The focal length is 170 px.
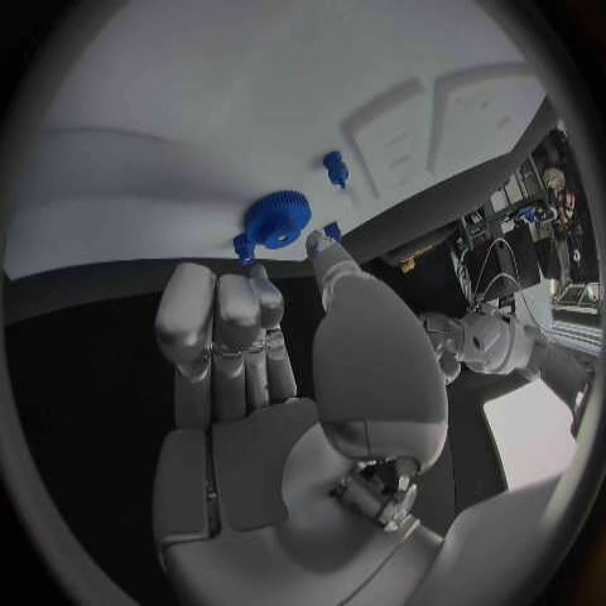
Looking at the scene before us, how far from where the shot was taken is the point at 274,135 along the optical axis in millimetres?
73

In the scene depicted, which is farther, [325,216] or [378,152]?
[325,216]

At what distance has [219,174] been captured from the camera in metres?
0.083

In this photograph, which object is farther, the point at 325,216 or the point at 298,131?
the point at 325,216

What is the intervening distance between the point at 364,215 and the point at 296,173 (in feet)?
0.455

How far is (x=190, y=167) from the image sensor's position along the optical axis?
2.69 inches

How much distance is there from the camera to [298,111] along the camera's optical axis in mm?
64

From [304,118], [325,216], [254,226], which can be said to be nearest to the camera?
[304,118]

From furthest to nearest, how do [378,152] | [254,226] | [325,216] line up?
[325,216] > [254,226] > [378,152]

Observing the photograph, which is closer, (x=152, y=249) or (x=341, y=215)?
(x=152, y=249)

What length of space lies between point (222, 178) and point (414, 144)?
0.138m

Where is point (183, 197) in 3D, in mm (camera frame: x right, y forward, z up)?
(-71, 84, 52)

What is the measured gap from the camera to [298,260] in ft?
1.070

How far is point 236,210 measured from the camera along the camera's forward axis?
0.119 meters

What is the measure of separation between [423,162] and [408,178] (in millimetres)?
22

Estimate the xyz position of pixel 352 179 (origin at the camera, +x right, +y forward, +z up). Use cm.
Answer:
(4.8, 13.1, 8.7)

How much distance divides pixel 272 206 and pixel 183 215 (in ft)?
0.210

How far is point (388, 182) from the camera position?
0.132 m

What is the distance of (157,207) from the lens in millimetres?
77

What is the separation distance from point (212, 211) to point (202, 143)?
0.167 feet

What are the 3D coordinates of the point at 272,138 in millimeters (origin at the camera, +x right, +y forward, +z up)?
(-14, 74, 70)

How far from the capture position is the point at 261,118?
0.061 m

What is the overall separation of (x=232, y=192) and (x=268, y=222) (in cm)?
3.5
